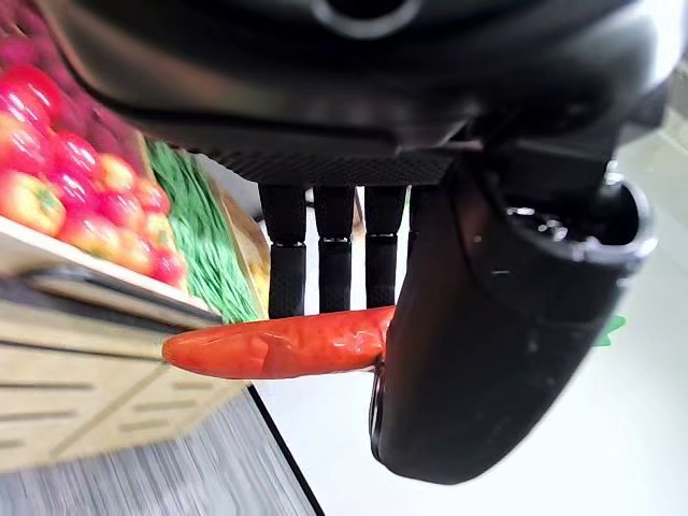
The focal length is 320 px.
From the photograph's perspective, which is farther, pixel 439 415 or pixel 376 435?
pixel 376 435

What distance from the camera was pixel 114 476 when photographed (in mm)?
907

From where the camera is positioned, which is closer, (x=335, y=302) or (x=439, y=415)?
(x=439, y=415)

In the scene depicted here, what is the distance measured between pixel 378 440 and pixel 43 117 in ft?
1.81

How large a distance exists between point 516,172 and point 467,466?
66 millimetres

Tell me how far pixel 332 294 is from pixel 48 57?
0.67m

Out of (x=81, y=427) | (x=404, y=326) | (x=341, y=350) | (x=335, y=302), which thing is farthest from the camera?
(x=81, y=427)

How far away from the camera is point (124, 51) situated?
0.146ft

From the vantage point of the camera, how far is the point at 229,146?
6.2 centimetres

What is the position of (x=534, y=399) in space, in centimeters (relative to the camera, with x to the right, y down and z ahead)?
(3.3, 2.4, 6.1)

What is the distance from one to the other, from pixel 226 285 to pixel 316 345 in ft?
2.20

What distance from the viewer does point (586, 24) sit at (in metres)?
0.04

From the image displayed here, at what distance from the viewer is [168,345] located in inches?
4.64

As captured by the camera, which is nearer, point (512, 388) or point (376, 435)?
point (512, 388)

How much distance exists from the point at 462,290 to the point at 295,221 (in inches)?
3.96

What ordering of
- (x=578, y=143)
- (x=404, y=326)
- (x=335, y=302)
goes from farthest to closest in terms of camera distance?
(x=335, y=302) > (x=404, y=326) > (x=578, y=143)

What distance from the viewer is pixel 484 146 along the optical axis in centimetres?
5.5

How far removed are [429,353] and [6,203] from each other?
0.41 m

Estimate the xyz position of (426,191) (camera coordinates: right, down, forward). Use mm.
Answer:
(23, -28, 113)

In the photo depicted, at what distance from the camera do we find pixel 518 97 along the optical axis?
0.05m

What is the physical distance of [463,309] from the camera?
5.7cm

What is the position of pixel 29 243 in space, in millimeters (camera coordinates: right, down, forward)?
(-313, -27, 302)

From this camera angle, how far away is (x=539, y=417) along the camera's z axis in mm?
64
